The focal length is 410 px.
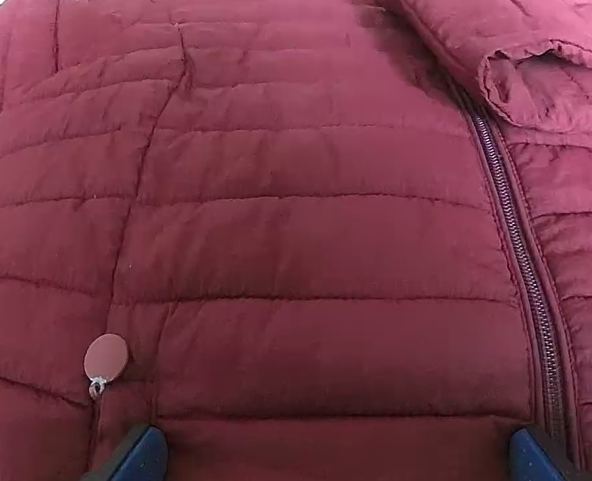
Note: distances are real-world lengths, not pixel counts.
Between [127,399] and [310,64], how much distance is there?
180 millimetres

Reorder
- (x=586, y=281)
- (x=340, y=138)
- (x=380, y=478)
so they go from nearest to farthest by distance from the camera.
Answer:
(x=380, y=478) < (x=586, y=281) < (x=340, y=138)

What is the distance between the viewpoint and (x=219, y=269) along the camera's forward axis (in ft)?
0.445

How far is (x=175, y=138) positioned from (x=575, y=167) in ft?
0.607

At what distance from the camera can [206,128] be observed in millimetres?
181

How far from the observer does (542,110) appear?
0.162 metres

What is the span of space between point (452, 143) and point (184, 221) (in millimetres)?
117

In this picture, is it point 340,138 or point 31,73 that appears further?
point 31,73

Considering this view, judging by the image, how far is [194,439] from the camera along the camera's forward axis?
10.3 centimetres

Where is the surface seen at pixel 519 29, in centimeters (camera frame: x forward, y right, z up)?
(13.6, 8.9, 9.4)

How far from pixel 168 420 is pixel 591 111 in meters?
0.229

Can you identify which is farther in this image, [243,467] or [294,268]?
[294,268]

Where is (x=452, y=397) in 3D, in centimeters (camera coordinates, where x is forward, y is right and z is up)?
(10.5, 4.5, -4.5)

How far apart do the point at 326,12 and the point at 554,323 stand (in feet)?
0.776

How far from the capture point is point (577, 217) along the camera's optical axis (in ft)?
0.458

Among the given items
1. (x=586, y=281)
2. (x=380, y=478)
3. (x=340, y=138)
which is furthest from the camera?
(x=340, y=138)

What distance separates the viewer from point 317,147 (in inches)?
6.57

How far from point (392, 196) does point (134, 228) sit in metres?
0.099

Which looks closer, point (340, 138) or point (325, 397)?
point (325, 397)

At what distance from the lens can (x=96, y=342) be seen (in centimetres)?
12.0

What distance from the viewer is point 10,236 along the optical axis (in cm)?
14.8

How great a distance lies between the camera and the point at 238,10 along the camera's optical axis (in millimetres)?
255

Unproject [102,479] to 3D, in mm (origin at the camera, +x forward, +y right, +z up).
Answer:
(71, -45, -50)
